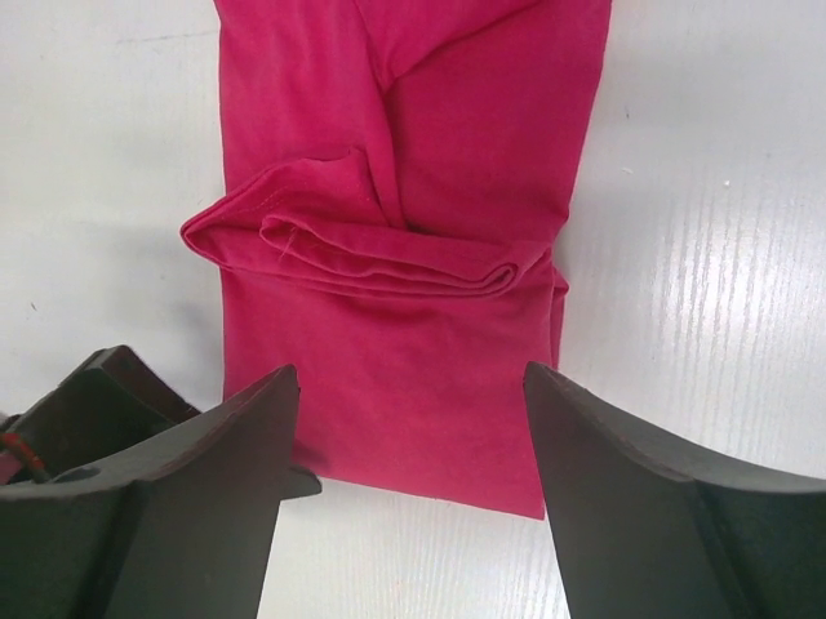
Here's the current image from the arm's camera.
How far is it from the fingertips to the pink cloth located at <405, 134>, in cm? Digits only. 14.0
